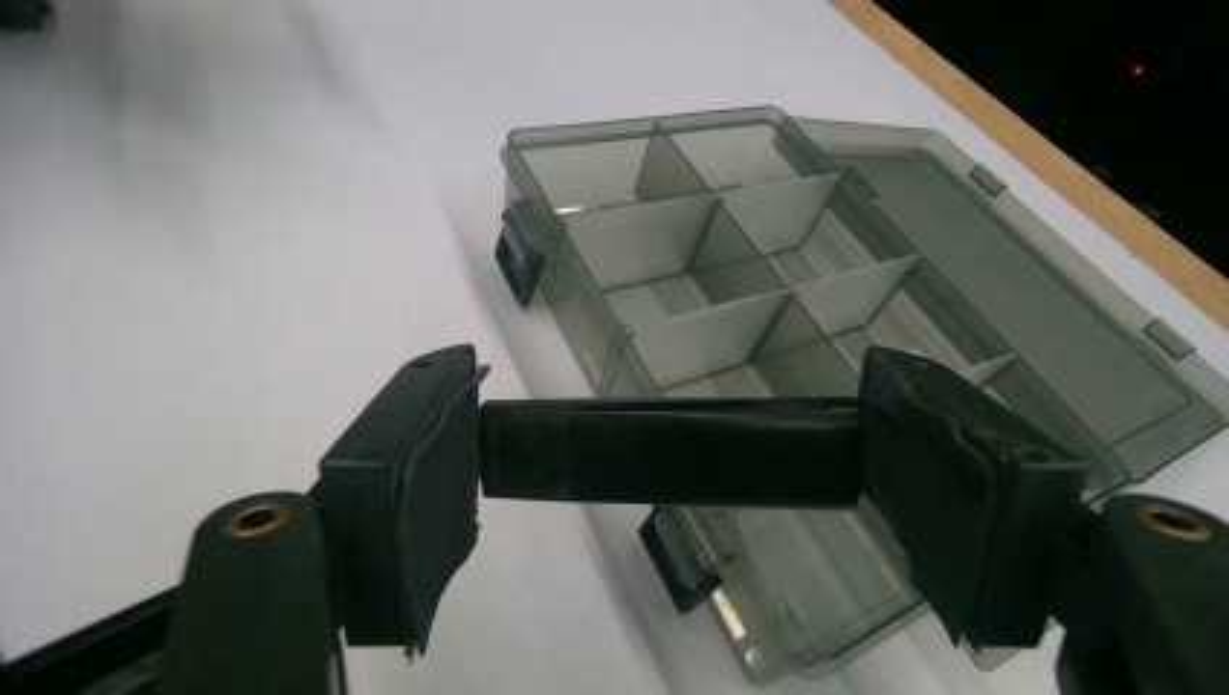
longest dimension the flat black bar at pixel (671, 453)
~2.0 inches.

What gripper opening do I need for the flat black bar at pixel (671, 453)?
~0.6 inches.

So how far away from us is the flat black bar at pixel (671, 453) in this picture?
~3.4 inches.

